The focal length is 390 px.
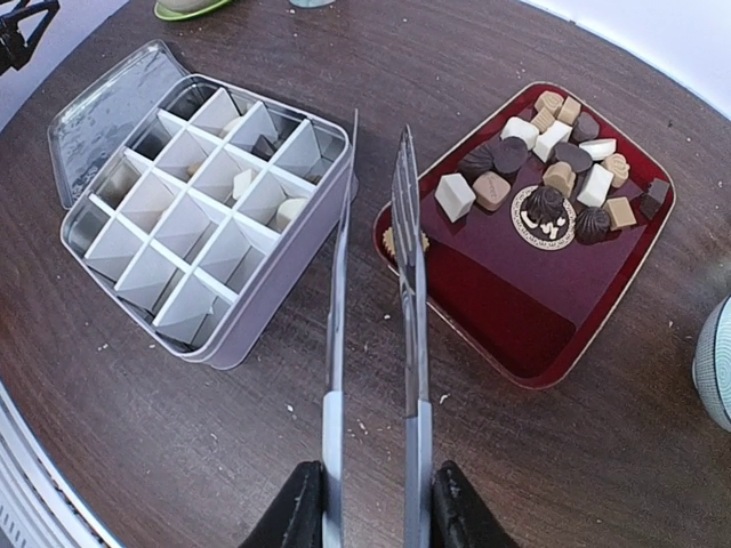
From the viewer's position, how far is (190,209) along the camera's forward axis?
0.261 metres

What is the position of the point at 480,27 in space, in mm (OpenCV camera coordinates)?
(122, -272, 364)

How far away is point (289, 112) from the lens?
0.265 metres

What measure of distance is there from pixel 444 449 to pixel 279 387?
0.118 meters

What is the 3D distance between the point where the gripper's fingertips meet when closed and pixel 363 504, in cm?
16.3

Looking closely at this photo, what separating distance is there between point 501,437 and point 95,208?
0.357 meters

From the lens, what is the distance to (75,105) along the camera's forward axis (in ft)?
1.185

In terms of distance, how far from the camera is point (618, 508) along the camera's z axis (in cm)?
20.4

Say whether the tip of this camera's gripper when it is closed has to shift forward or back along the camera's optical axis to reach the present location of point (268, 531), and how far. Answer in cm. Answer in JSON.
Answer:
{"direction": "back", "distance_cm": 3.2}

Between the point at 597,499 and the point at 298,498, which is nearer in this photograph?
the point at 298,498

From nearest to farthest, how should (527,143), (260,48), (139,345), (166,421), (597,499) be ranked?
1. (597,499)
2. (166,421)
3. (139,345)
4. (527,143)
5. (260,48)

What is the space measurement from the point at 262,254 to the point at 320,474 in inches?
8.52

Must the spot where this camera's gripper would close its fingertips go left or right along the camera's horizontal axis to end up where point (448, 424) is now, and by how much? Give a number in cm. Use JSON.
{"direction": "right", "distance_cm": 4.9}

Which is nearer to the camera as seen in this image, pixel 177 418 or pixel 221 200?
pixel 177 418

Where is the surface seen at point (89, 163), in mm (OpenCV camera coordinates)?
(-305, -116, 332)

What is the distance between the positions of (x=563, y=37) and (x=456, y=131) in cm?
22.2

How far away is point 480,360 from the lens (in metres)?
0.250

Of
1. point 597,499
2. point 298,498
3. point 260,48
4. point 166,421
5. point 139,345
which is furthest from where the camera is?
point 260,48

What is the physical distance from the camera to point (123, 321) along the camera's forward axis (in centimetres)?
27.3

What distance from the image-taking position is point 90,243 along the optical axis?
0.266m

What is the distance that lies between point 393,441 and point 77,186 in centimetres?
39.2

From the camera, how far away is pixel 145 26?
0.419 metres

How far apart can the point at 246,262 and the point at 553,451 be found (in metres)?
0.259

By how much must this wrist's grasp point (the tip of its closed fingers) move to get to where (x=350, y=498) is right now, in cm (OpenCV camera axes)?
(-1.6, 9.5, 13.2)

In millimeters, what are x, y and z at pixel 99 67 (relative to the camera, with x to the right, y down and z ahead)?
(-380, -284, 397)

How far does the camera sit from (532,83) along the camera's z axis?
0.996 feet

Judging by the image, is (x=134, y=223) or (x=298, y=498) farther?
(x=134, y=223)
